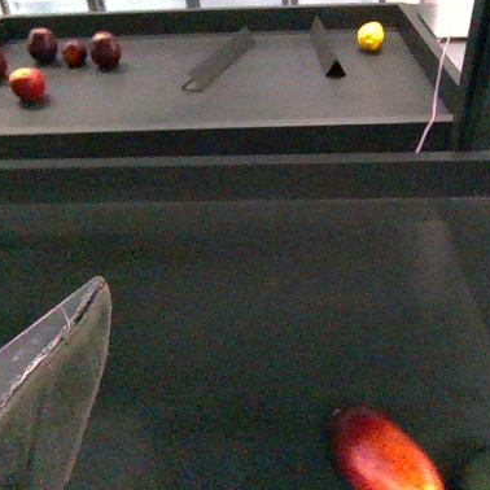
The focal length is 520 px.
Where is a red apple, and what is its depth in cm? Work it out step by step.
Location: (26, 81)
Endpoints: (9, 84), (44, 84)
Size in pixels = 44 − 9 = 35 px
Physical size ≈ 7.4 cm
Depth = focal length × physical size / size in pixels = 520 × 7.4 / 35 = 109.9 cm
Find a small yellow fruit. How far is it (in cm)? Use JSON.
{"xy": [372, 35], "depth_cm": 132.1}
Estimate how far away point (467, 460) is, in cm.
45.2
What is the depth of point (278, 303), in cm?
63.4
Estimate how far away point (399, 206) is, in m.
0.80
